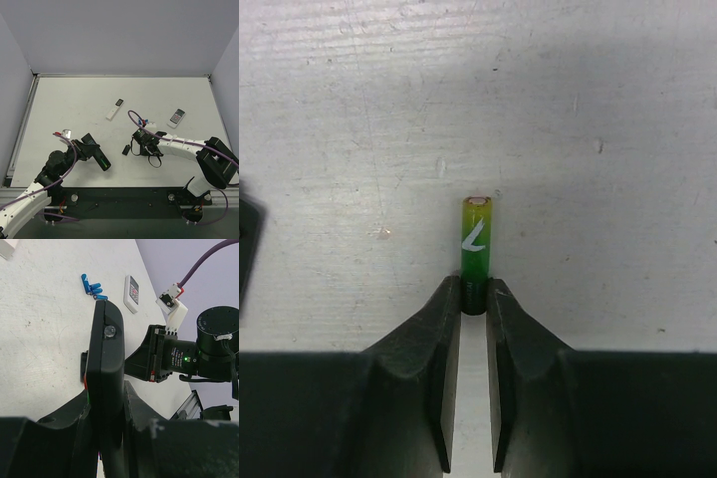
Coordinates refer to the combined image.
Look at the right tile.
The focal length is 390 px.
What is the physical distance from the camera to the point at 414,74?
4.83 inches

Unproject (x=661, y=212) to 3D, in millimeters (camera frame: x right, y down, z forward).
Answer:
(66, -9, 139)

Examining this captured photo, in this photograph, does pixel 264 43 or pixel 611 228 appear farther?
pixel 611 228

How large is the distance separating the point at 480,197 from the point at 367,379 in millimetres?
103

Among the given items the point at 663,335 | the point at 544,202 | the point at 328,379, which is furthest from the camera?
the point at 663,335

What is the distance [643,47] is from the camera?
4.69 inches

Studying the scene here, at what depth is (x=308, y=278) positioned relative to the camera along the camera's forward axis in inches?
5.91

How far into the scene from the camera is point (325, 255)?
0.146 meters

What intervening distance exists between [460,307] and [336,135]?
7.3 cm

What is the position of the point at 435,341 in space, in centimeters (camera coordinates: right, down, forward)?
(-0.9, 2.2, 8.5)

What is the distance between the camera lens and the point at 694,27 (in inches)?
4.61

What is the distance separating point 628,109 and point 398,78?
75 mm

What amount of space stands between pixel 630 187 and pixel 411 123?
7.8 cm

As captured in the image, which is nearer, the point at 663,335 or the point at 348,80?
the point at 348,80

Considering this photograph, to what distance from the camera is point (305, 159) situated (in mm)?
133

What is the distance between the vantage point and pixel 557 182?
0.445 feet

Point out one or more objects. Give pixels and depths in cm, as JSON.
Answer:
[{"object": "tabletop", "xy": [642, 150], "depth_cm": 13.1}]

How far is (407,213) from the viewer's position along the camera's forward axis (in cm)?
14.0
